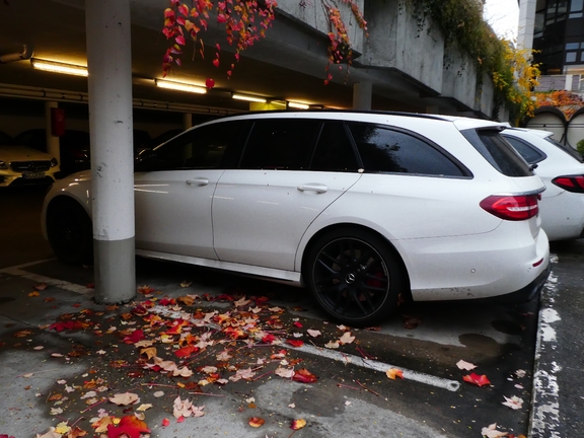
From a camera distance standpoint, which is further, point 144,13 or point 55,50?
point 55,50

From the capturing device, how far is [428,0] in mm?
9328

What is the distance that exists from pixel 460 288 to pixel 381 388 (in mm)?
1060

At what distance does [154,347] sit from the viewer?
375 centimetres

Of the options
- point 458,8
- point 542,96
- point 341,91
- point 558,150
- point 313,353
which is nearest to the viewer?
point 313,353

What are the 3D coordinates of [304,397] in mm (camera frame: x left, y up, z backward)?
(-77, -1091, -3083)

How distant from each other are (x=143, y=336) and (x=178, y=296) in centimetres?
97

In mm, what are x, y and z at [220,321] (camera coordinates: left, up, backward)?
(600, -864, -4243)

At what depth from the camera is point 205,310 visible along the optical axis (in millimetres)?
4550

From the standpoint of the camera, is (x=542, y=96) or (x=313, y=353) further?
(x=542, y=96)

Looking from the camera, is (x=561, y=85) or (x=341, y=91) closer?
(x=341, y=91)

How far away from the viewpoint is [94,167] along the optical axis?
4450 millimetres

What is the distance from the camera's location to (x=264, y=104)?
1840 centimetres

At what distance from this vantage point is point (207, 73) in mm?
11176

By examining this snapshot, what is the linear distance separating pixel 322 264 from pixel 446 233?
104cm

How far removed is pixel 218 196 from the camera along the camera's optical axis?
471 cm

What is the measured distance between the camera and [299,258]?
4340 millimetres

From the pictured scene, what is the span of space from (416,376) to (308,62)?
20.4 feet

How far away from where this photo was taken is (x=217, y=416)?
2.87 meters

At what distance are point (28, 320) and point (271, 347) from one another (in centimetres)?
214

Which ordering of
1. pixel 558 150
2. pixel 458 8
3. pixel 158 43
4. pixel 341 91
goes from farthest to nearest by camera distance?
pixel 341 91 → pixel 458 8 → pixel 158 43 → pixel 558 150

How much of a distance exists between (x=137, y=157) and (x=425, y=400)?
153 inches

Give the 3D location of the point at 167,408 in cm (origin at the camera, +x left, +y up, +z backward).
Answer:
(72, -110, -294)
